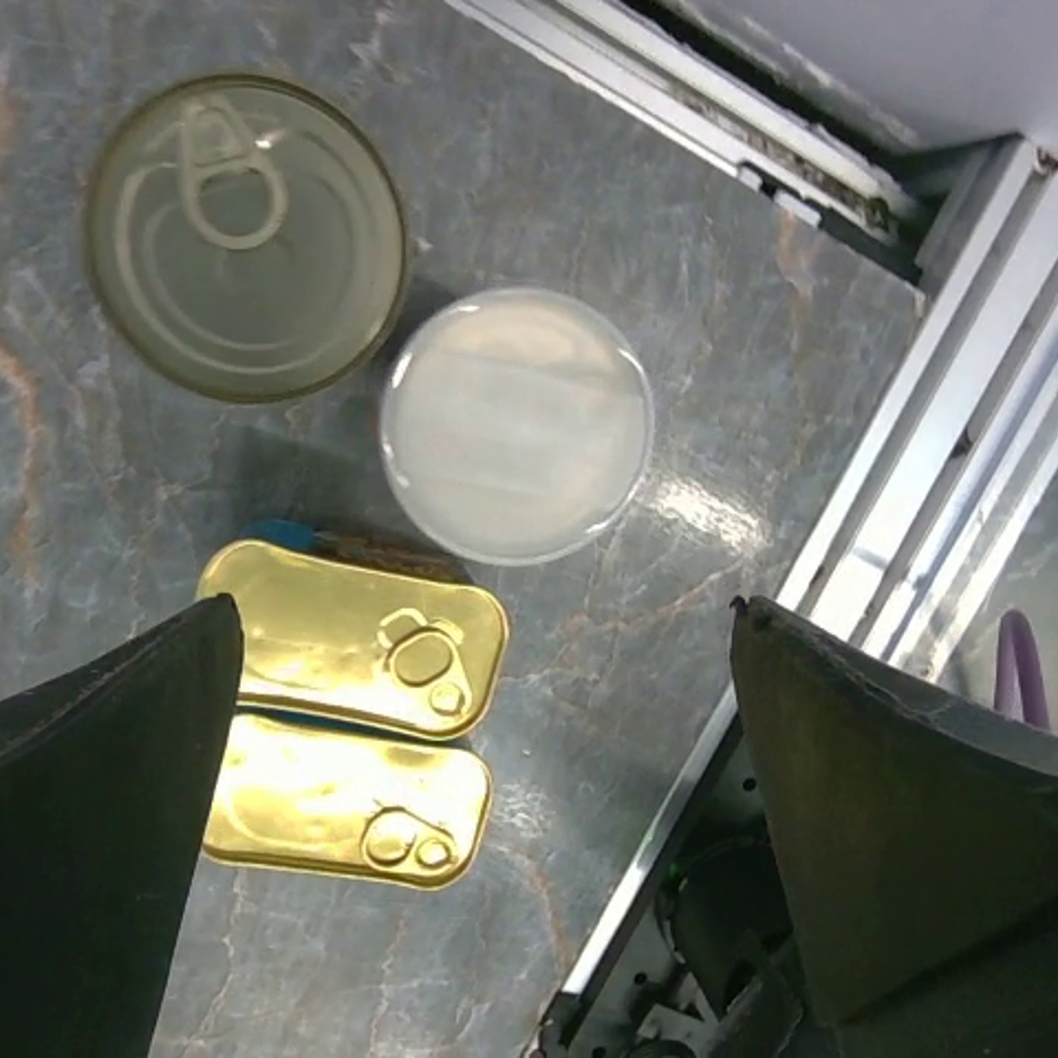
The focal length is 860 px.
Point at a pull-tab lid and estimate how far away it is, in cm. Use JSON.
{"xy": [245, 230], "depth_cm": 19.9}
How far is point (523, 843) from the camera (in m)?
0.363
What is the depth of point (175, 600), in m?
0.318
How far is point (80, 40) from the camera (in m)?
0.276
